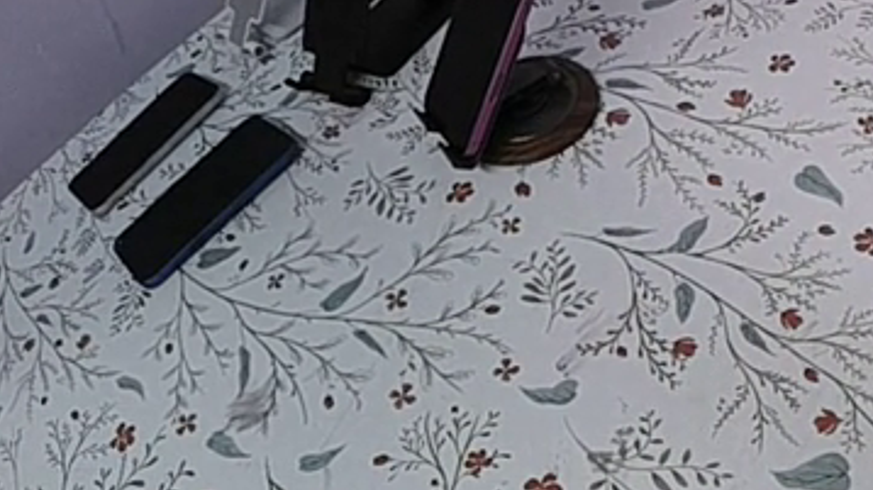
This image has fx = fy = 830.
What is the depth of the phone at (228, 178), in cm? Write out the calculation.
Physical span ≈ 14.7 cm
Edges: (129, 269), (282, 129)
Span in pixels = √((282 − 129)² + (269 − 129)²) = 207 px
Depth = focal length × physical span / span in pixels = 830 × 14.7 / 207 = 58.9 cm
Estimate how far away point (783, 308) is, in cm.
35.8
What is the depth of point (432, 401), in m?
0.41
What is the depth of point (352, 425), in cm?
41.8
